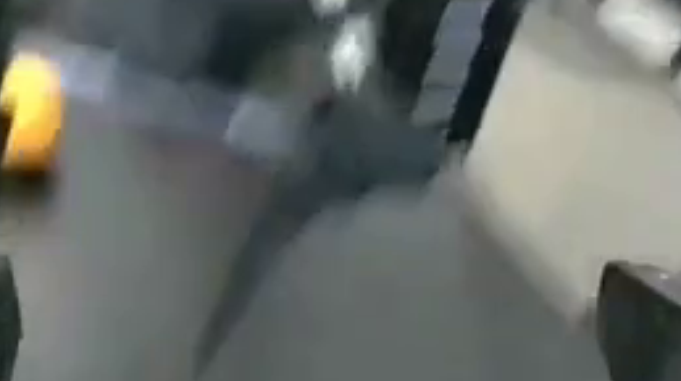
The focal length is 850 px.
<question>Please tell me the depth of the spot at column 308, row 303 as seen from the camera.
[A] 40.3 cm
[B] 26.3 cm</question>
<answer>[A]</answer>
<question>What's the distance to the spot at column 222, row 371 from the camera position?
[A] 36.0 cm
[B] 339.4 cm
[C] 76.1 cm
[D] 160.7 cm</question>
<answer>[A]</answer>
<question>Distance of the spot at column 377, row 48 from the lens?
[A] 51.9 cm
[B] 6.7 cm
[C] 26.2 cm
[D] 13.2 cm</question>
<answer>[C]</answer>
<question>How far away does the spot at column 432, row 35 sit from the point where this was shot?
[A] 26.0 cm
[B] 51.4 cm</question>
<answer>[A]</answer>
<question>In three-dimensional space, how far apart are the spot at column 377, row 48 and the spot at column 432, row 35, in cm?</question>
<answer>1.7 cm</answer>
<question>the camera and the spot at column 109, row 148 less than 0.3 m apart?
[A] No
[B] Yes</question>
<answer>[A]</answer>
